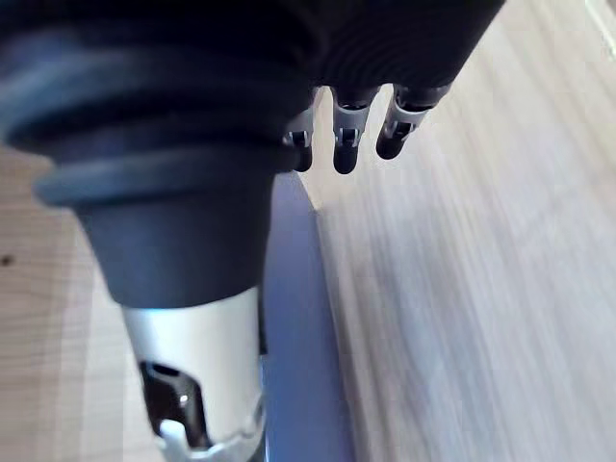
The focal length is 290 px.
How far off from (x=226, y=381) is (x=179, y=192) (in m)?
0.05

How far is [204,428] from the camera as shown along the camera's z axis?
0.07m

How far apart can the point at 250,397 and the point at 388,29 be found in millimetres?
95

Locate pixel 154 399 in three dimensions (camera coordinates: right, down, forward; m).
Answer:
(-0.036, 0.039, 0.071)

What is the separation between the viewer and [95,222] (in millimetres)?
55

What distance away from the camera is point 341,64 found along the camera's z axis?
2.74 inches

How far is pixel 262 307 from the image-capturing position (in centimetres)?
9.8

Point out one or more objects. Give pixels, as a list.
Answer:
- folder [295,319]

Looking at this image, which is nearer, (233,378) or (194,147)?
(194,147)

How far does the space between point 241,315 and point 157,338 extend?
0.73 inches

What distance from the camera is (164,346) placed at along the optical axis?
6.4cm

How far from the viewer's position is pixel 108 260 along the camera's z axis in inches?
2.35

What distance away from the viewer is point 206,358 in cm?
6.5

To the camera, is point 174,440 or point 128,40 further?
point 174,440

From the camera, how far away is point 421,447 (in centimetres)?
20.3

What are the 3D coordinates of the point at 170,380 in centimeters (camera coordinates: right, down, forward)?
(-3.0, 3.2, 6.7)

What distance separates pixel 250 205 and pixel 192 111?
0.066 feet

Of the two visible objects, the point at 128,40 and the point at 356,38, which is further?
the point at 356,38
